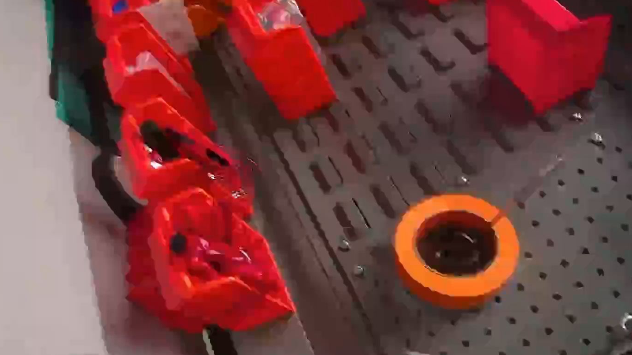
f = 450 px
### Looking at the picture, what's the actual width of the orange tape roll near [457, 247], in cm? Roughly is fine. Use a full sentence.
For the orange tape roll near [457, 247], the width is 12 centimetres.

